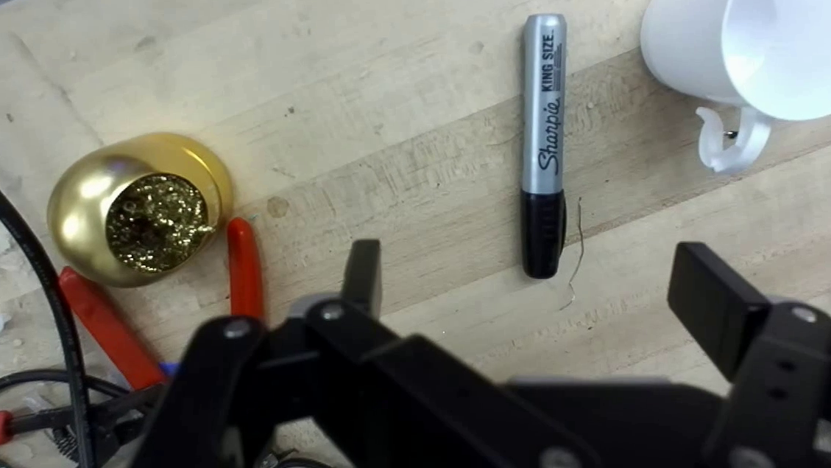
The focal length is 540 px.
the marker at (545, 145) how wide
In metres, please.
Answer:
Roughly 0.021 metres.
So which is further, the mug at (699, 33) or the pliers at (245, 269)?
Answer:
The pliers.
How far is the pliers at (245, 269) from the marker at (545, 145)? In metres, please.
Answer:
Roughly 0.174 metres.
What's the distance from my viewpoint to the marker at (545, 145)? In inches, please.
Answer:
Roughly 10.9 inches.
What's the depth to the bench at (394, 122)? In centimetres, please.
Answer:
Roughly 29.2 centimetres.
